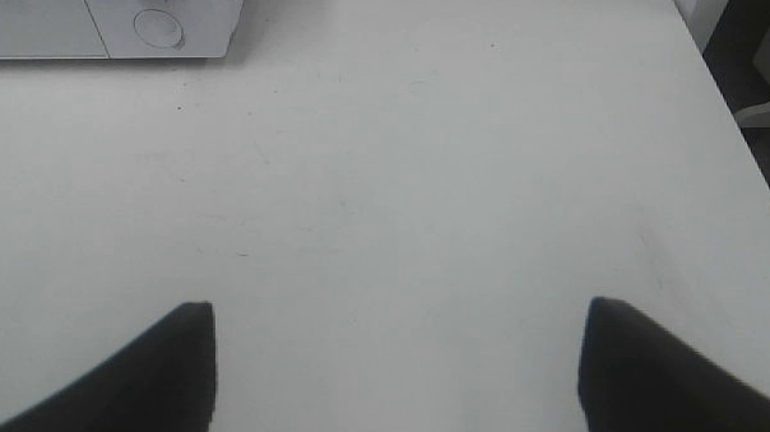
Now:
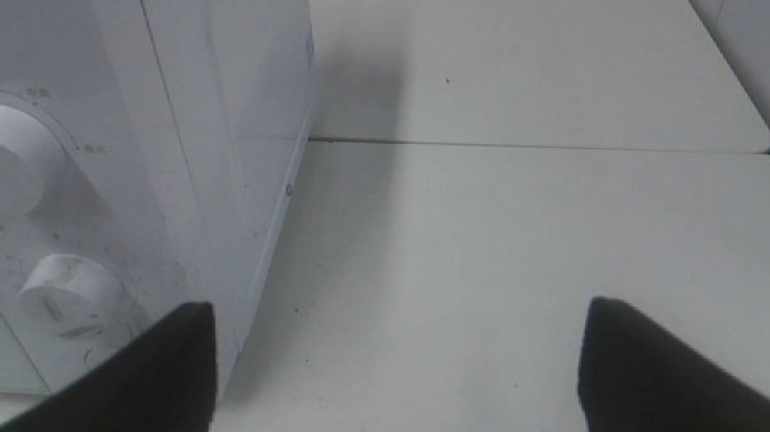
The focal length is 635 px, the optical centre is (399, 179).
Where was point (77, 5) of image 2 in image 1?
out of view
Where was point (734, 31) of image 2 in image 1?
out of view
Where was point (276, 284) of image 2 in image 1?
[251, 7]
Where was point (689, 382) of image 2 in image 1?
on the gripper
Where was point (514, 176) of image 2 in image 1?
out of view
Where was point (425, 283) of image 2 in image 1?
[358, 3]
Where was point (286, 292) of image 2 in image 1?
[259, 11]
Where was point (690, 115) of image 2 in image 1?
out of view
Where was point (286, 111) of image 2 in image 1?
out of view
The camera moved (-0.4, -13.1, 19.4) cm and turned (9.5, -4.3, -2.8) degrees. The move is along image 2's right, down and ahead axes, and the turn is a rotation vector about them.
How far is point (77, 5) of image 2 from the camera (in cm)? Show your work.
In image 1: out of view, so can't triangulate
Depth by eye: about 19.9 cm
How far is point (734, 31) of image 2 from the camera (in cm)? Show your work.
In image 1: out of view, so can't triangulate
Depth by eye: about 61.3 cm
